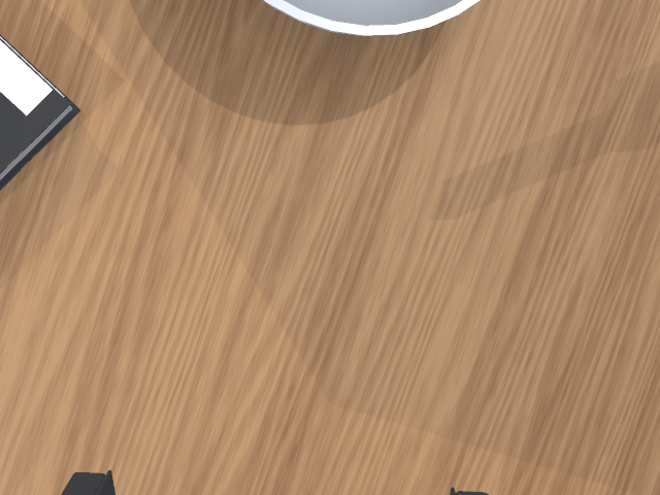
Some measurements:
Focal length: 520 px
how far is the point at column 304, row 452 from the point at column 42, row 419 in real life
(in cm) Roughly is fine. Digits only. 10
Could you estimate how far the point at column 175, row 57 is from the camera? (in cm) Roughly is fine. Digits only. 19
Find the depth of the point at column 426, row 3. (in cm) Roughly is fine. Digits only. 18
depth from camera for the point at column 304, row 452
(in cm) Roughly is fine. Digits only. 20
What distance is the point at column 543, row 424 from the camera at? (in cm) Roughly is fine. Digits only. 22
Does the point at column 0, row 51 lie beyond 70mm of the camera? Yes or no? Yes
